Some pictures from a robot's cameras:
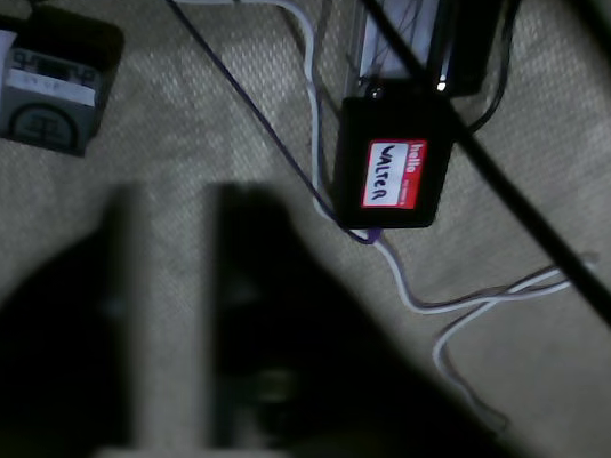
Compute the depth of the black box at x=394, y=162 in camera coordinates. Approx. 0.604 m
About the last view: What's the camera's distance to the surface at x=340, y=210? Approx. 0.637 m
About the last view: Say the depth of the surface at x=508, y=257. Approx. 0.781 m
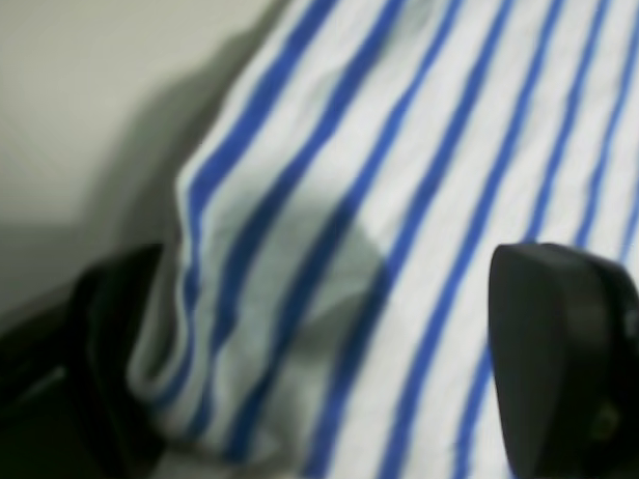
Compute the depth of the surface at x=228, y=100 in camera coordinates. Approx. 0.125 m
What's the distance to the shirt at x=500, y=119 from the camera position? Approx. 0.152 m
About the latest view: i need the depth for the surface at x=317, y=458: Approx. 0.116 m
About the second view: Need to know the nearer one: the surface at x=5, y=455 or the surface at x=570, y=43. The surface at x=5, y=455
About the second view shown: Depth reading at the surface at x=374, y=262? Approx. 0.130 m
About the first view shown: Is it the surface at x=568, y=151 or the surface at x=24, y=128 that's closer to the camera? The surface at x=24, y=128
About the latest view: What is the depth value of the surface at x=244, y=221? Approx. 0.121 m
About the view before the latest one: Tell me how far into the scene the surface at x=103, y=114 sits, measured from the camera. Approx. 0.594 m
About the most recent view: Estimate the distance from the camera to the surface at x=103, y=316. Approx. 0.076 m
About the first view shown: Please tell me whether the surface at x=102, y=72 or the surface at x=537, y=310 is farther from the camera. The surface at x=537, y=310
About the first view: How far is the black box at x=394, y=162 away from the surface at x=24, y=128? Approx. 0.355 m
